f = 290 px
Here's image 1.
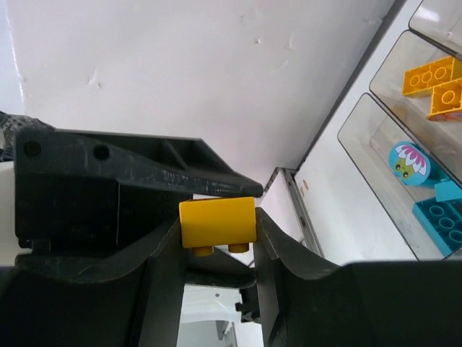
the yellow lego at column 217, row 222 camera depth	0.123 m
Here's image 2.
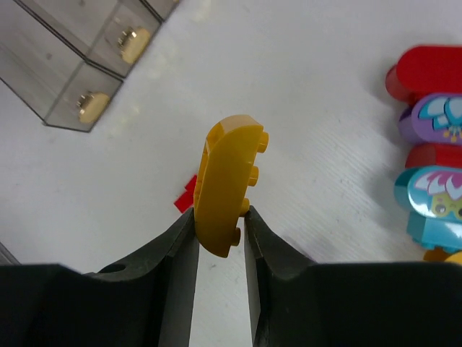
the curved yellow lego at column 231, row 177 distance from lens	0.118 m
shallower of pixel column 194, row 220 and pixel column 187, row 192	pixel column 194, row 220
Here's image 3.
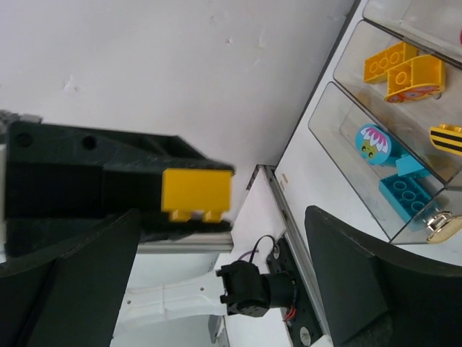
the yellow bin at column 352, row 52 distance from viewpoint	0.446 m
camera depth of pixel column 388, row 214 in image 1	0.393 m
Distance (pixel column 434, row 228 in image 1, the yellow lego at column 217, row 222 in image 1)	0.276 m
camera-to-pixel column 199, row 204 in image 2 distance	0.122 m
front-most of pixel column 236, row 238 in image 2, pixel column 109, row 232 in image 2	pixel column 236, row 238 in image 2
